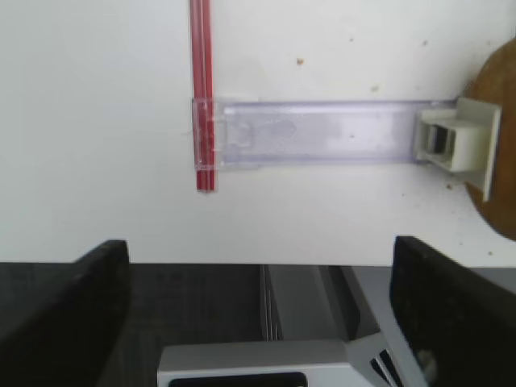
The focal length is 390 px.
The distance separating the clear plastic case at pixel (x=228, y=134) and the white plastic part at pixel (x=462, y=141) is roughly 0.12 meters.
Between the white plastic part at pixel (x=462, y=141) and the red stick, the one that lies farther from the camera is the red stick.
